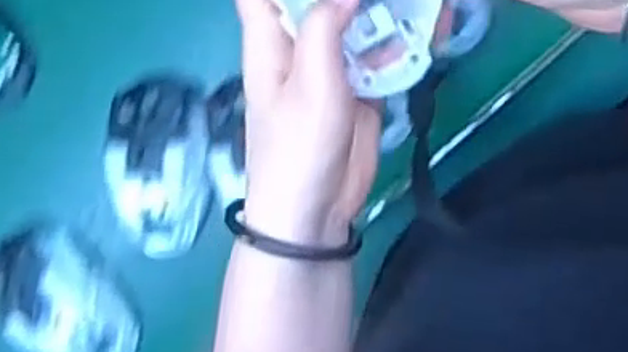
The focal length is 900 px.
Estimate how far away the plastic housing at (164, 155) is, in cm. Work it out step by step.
Opposite edges: (148, 76), (164, 259)
True size ~ 12.3 cm
Size in the image = sqrt((164 - 148)**2 + (259 - 76)**2) = 184 px
Depth = focal length * true size / size in the image = 900 * 12.3 / 184 = 60.2 cm
